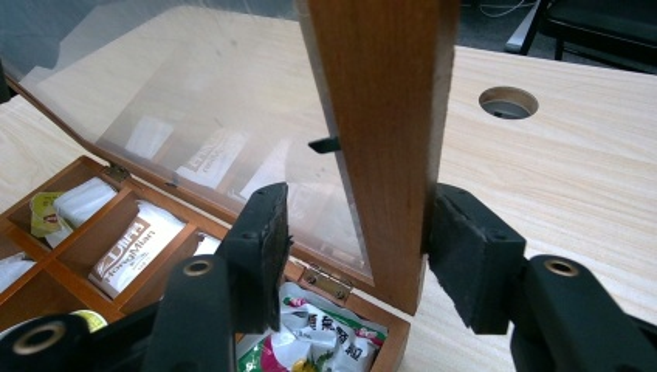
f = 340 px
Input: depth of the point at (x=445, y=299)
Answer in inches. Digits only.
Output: 7.9
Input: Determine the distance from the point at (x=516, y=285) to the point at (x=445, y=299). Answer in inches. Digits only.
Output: 5.6
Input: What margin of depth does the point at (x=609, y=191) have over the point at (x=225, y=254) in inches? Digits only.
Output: 6.4
